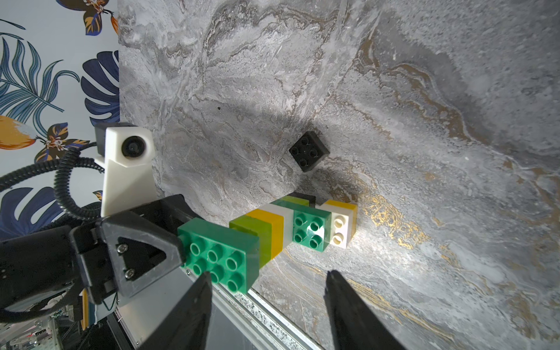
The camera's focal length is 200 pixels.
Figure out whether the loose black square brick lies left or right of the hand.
Right.
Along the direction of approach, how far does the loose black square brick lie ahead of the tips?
About 14.0 cm.
